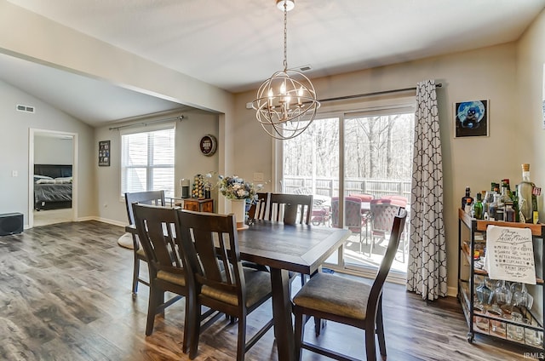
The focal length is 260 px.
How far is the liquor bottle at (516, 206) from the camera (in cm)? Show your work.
Opposite edges: (515, 190), (517, 221)
Actual span ≈ 24.0 cm
Span in the image = √((517 - 515)² + (221 - 190)²) = 31 px
Distance = focal length × actual span / span in the image = 260 × 24.0 / 31 = 201.3 cm
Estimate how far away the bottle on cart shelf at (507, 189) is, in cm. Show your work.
Opposite edges: (505, 178), (507, 202)
Actual span ≈ 18.7 cm
Span in the image = √((507 - 505)² + (202 - 178)²) = 24 px
Distance = focal length × actual span / span in the image = 260 × 18.7 / 24 = 202.6 cm
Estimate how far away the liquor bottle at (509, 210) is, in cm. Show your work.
Opposite edges: (509, 202), (510, 221)
Actual span ≈ 15.0 cm
Span in the image = √((510 - 509)² + (221 - 202)²) = 19 px
Distance = focal length × actual span / span in the image = 260 × 15.0 / 19 = 205.3 cm
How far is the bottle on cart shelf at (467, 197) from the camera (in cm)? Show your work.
Opposite edges: (465, 187), (465, 209)
Actual span ≈ 19.7 cm
Span in the image = 209 - 187 = 22 px
Distance = focal length × actual span / span in the image = 260 × 19.7 / 22 = 232.8 cm
